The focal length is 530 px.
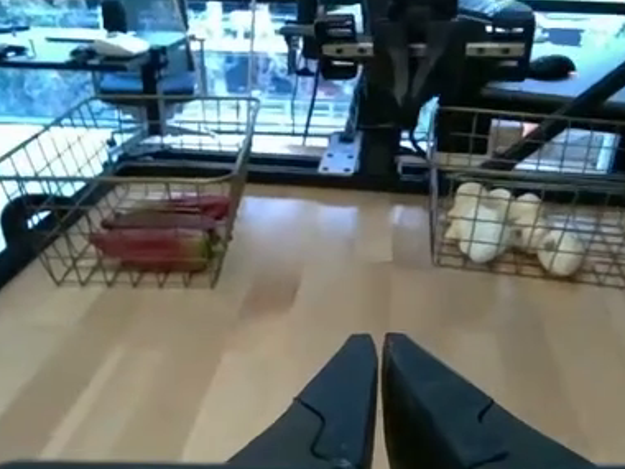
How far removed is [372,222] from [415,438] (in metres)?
0.59

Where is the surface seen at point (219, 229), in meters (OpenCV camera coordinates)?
(-0.102, -0.005, 0.593)

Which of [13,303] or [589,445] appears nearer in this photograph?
[589,445]

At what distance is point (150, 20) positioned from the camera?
8.924 feet

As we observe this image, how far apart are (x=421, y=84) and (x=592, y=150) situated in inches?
15.35

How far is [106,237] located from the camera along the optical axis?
562 millimetres

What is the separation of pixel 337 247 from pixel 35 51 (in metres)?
1.93

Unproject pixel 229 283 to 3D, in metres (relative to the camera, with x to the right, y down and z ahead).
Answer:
(-0.083, 0.050, 0.539)

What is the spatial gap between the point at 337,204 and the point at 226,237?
0.579ft

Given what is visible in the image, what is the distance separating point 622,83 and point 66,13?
3288 millimetres

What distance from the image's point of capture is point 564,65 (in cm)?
105.5

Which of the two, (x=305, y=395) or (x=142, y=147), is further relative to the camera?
(x=142, y=147)

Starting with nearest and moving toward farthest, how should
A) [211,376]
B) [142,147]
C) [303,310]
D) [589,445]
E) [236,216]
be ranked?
[589,445], [211,376], [303,310], [236,216], [142,147]

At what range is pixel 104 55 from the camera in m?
1.99

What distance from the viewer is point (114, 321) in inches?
19.03

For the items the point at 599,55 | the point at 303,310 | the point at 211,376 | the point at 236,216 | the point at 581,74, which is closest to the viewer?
the point at 211,376

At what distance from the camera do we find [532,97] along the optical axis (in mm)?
955

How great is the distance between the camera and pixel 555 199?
71.7 centimetres

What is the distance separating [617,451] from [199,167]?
2.004 feet

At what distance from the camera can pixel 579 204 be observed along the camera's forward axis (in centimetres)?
71.1

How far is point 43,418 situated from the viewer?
38.4 centimetres

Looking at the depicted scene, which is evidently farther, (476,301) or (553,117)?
(553,117)

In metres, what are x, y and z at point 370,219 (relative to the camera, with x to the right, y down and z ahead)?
(0.073, -0.018, 0.665)
